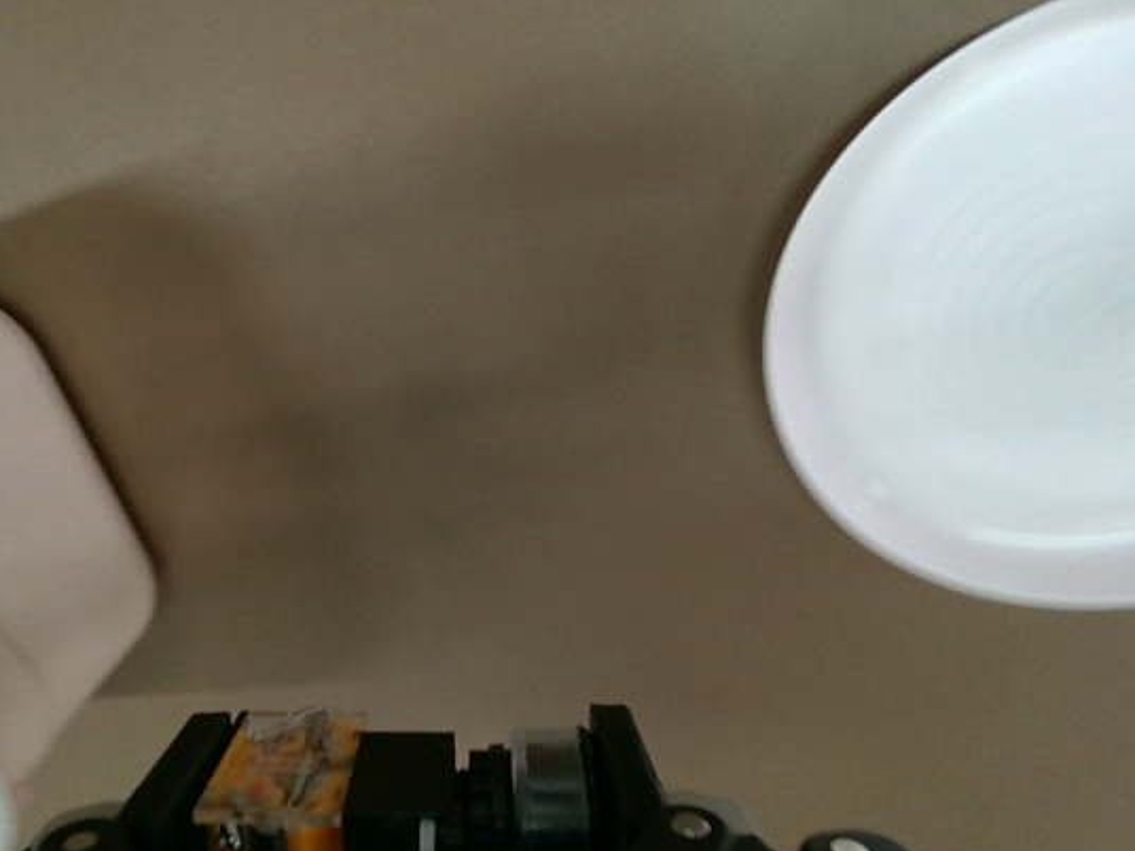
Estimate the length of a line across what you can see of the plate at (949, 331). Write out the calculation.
Real size ≈ 16.9 cm
Edges: (949, 58), (949, 587)
Apparent size = 587 - 58 = 529 px
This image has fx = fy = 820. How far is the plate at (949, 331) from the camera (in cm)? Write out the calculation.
Distance from the camera = focal length * real size / apparent size = 820 * 16.9 / 529 = 26.2 cm
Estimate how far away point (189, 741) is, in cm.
14.1
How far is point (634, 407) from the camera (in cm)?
30.4
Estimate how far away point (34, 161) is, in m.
0.337
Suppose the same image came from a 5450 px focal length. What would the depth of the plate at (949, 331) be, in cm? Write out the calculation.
Distance from the camera = focal length * real size / apparent size = 5450 * 16.9 / 529 = 174.1 cm
